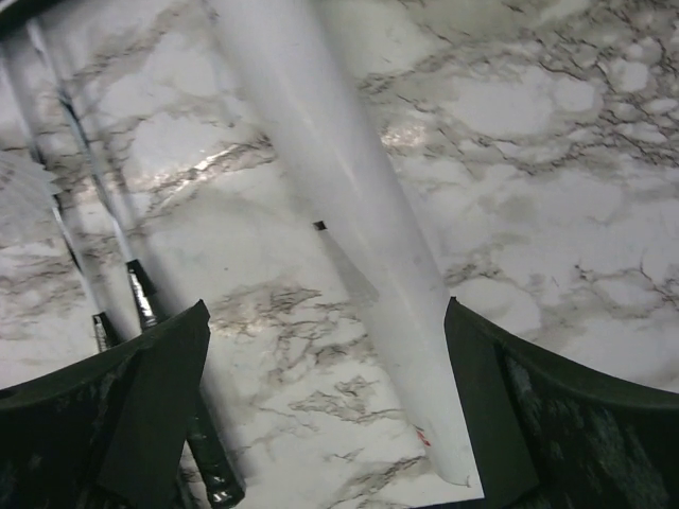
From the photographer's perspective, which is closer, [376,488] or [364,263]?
[364,263]

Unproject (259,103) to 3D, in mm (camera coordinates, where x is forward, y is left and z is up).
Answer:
(256, 51, 95)

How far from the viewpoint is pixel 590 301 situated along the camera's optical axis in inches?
13.22

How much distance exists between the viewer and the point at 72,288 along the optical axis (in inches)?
12.56

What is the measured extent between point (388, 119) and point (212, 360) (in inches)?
9.12

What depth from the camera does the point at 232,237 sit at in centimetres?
31.6

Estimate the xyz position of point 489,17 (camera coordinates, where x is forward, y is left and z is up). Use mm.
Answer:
(293, -105, 170)

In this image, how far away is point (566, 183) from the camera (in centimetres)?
31.7

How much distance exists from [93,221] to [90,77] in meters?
0.102

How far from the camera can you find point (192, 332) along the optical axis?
130mm

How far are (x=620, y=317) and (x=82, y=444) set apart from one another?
0.383 m

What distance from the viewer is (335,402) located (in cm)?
34.5

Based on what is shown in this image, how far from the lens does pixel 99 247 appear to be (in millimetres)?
313

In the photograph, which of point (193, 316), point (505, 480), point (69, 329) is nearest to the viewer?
point (505, 480)

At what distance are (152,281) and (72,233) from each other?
0.068 m

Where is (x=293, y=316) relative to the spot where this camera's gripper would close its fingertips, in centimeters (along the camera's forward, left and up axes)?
(18.0, 3.3, -2.8)

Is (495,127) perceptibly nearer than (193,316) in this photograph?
No

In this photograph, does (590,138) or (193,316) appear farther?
(590,138)

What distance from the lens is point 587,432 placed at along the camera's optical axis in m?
0.062

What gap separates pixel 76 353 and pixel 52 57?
22.0 cm

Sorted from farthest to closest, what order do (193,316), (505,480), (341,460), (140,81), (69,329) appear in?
1. (341,460)
2. (69,329)
3. (140,81)
4. (193,316)
5. (505,480)

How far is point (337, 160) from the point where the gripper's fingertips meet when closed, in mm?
128

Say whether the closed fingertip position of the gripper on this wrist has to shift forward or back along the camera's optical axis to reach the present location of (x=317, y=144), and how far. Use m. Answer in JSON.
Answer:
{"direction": "forward", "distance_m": 0.101}

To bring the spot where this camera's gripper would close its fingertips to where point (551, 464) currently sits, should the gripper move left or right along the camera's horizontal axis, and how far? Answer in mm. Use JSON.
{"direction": "right", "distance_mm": 43}

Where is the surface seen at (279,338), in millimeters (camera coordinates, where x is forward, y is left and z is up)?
(333, 50, -66)

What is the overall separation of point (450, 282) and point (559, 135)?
13.7 cm

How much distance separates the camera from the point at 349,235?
259 mm
